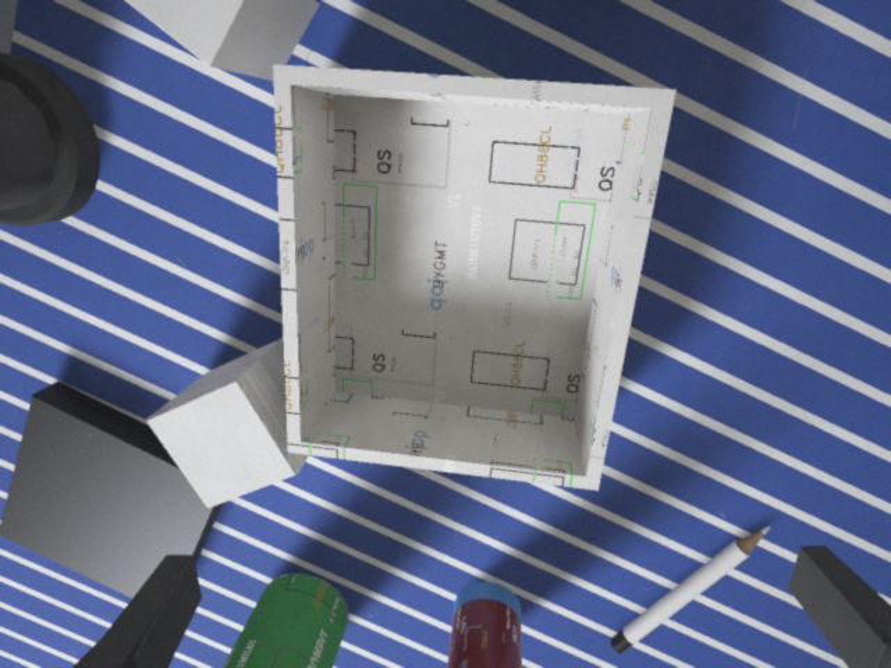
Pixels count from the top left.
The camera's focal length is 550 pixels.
To land the fingertips on the marker at <687, 592>, translate the gripper 5.9 inches to the right, 8.2 inches down and 7.6 inches forward.
The box at <231, 427> is positioned to the gripper's left.
The TCP, moving up or down in the tool frame to center on pixel <844, 46>, needs to go 4.2 inches up.
To reach pixel <837, 224>, the hand has to go right.
To bring the tool in line with pixel <217, 16>, nudge it left.
Projected onto the approach axis, the distance from the fingertips to the box at <100, 493> comes to 9.1 inches.
